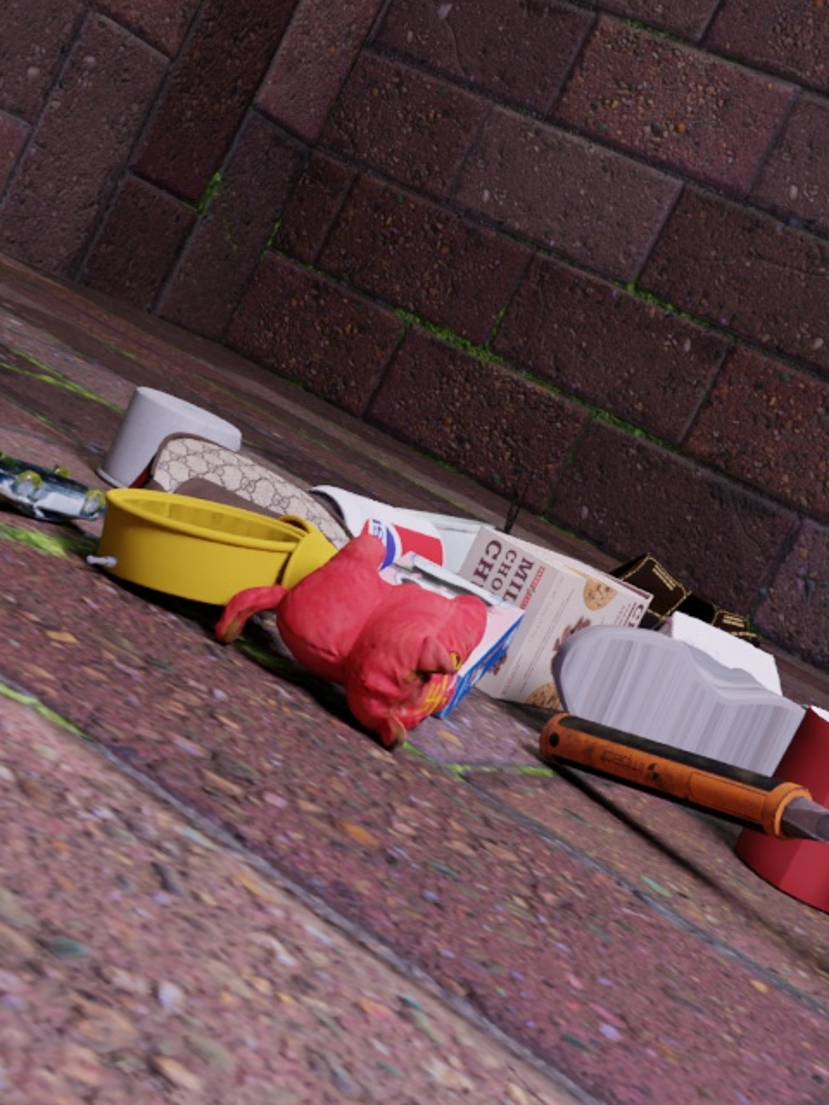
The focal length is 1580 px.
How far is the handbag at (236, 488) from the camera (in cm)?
99.4
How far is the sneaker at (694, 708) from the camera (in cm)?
106.9
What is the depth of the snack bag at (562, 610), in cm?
113.2
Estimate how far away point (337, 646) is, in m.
0.745
